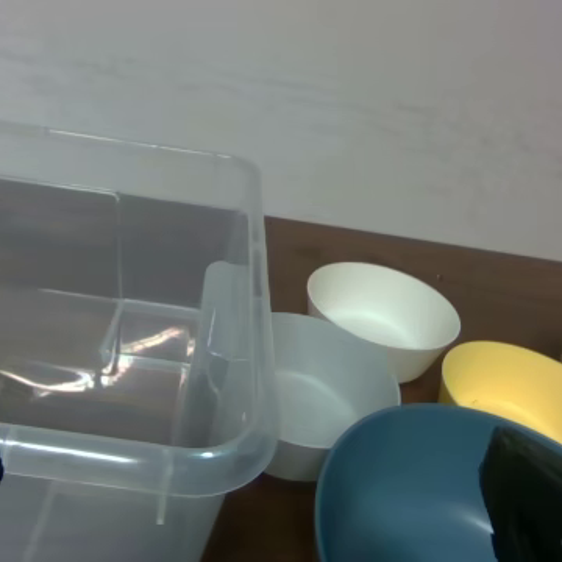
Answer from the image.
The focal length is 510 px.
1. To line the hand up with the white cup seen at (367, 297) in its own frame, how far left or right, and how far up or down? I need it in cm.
In the end effector's frame, pointing the fingers straight at the white cup seen at (367, 297) calls for a shift of 11.9 cm to the right and 13.3 cm down.
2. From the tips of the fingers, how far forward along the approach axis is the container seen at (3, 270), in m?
Approximately 0.280 m.
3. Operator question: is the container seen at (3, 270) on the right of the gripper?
Nope.
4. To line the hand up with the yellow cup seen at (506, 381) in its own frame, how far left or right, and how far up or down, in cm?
Move 20.1 cm to the right and 15.2 cm down.
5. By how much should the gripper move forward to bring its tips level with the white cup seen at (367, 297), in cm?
It's 33.6 cm.
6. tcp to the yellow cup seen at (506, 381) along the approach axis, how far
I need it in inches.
Roughly 9.3 in.
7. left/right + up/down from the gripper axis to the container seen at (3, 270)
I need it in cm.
The sideways and vertical offset from the gripper's axis to the container seen at (3, 270) is 17.7 cm to the left and 8.3 cm down.
